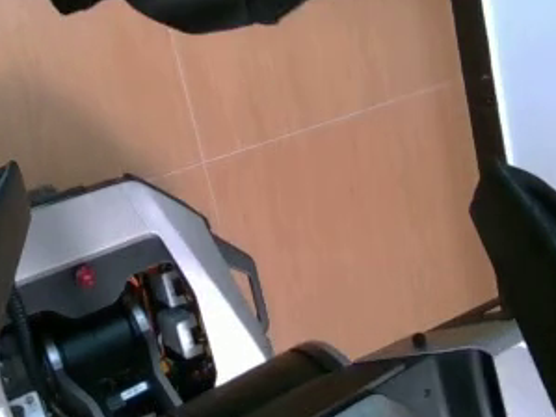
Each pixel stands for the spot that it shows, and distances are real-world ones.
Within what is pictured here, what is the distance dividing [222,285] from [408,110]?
2.628 feet

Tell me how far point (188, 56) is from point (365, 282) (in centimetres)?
69.4

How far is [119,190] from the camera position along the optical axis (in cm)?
90.7

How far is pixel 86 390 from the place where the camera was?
0.897 meters

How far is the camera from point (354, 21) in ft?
4.815

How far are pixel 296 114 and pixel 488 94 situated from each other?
572 mm

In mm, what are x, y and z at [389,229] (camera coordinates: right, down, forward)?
(272, 53, 1560)

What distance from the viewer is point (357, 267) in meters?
1.510

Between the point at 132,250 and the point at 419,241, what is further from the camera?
the point at 419,241

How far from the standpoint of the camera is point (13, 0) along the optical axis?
3.384 feet

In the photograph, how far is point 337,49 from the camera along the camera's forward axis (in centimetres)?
144.4

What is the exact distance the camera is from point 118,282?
0.927 metres

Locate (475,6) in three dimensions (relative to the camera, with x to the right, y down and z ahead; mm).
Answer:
(497, -517, 1612)

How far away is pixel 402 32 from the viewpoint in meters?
1.554

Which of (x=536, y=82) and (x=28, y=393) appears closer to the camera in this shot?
(x=28, y=393)

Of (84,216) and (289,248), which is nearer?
(84,216)

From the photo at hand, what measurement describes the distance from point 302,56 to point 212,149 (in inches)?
12.38

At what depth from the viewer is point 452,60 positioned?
5.447ft

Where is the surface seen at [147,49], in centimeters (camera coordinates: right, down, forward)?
(-25.9, -31.4, 117.6)

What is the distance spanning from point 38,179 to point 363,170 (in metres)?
0.776

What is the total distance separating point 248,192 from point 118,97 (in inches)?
13.79
